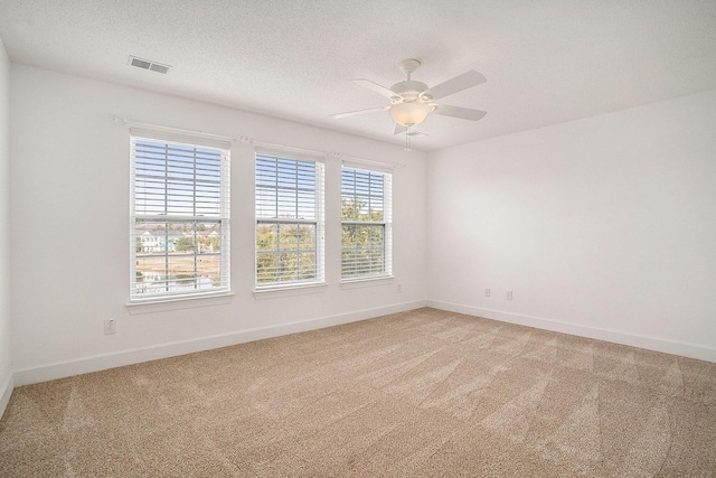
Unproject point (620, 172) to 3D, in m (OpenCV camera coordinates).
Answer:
(3.01, -0.76, 4.16)

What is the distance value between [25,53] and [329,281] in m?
3.63

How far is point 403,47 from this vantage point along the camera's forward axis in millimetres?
2689

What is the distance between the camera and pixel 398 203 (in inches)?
228

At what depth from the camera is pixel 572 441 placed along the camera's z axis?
2164 mm

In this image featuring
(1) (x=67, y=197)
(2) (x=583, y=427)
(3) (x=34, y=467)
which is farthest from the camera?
(1) (x=67, y=197)

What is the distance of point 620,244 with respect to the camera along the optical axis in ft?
13.7

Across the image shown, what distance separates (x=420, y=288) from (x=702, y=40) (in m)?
4.41

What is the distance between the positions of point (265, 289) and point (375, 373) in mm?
1724

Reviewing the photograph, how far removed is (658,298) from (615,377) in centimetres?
137

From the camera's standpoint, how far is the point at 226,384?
9.83ft

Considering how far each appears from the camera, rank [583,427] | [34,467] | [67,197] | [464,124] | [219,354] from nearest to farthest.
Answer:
[34,467]
[583,427]
[67,197]
[219,354]
[464,124]

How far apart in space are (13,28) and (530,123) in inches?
197

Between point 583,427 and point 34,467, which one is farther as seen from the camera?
point 583,427

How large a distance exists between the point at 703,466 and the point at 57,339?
4.60 metres

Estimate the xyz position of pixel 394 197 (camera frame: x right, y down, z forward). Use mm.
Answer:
(574, -653, 5715)

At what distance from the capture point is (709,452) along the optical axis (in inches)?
81.0

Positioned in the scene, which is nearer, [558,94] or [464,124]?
[558,94]

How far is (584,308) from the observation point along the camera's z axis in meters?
4.44

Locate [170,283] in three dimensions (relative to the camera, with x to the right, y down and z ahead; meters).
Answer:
(-1.91, 0.46, 3.69)

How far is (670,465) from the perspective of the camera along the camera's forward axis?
1959 mm

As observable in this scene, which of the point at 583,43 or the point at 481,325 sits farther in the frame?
the point at 481,325

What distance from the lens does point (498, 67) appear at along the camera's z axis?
119 inches
